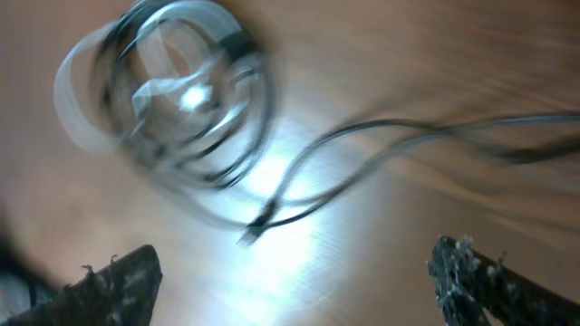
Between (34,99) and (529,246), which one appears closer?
(529,246)

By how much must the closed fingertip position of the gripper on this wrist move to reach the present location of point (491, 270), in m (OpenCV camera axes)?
(0.050, -0.008, -0.024)

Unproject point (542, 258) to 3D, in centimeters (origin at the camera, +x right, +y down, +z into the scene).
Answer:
(19.2, 7.3, 21.9)

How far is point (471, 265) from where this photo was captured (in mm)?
77

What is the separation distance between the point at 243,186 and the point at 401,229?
0.486ft

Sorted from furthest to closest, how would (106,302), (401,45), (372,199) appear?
(372,199)
(401,45)
(106,302)

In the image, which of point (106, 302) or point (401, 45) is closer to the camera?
point (106, 302)

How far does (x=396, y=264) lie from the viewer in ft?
0.855

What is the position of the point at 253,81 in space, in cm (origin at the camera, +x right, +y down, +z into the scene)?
(-2.8, -6.7, 24.5)

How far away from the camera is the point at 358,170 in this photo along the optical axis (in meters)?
0.242

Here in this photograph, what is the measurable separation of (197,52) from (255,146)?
0.095m

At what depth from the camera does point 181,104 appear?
276mm

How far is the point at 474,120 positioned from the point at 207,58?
0.697ft

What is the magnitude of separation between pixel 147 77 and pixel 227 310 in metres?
0.280

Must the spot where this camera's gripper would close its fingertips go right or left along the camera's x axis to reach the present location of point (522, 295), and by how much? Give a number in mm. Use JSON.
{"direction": "right", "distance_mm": 50}

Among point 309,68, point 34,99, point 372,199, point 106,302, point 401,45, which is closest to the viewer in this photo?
point 106,302

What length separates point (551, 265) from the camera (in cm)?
21.9

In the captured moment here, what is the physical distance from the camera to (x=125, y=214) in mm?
357

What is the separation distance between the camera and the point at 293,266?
0.984 ft

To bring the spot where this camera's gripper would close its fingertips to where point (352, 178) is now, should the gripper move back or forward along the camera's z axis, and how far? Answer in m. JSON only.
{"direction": "forward", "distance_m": 0.151}

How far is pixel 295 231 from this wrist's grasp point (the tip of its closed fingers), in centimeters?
19.2

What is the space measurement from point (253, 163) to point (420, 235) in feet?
0.517

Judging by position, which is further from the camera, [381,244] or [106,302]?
[381,244]

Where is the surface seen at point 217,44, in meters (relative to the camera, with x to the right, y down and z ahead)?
(-0.058, -0.097, 0.244)

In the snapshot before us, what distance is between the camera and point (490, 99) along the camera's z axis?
0.195m

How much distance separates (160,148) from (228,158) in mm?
79

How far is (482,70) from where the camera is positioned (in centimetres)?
19.1
